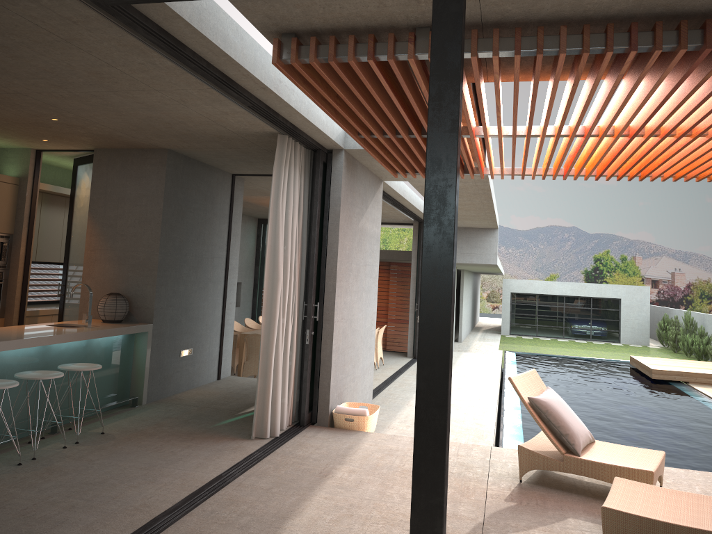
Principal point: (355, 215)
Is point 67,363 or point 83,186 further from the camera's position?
point 83,186

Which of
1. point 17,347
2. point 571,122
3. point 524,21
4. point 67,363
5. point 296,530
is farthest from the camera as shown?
point 67,363

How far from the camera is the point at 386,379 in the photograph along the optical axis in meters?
11.2

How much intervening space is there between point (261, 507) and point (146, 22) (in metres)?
3.19

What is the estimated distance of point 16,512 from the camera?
12.6ft

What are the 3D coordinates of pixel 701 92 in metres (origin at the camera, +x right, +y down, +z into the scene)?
(2.12, -0.75, 3.77)

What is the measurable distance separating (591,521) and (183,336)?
520 centimetres

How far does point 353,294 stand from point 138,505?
3.72 meters

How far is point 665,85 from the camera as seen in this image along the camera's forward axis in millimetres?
3737

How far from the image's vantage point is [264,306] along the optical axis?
593cm

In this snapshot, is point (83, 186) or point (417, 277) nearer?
point (83, 186)

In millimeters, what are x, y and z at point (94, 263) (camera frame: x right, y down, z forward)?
(-3124, 578, 7333)

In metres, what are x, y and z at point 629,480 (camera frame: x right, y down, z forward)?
(1.89, 1.84, 4.26)

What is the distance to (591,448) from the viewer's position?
202 inches

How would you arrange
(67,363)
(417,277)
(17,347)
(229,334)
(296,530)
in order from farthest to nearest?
(417,277) → (229,334) → (67,363) → (17,347) → (296,530)

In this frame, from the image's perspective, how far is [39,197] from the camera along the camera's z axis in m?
8.36

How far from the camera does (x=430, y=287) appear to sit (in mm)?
2360

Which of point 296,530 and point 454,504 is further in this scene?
point 454,504

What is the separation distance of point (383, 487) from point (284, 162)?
308cm

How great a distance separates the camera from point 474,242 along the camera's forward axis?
15.8 m

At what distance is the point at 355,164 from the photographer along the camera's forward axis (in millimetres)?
7260

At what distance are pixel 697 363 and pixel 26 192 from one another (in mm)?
14579

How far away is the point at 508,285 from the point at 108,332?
26.5m
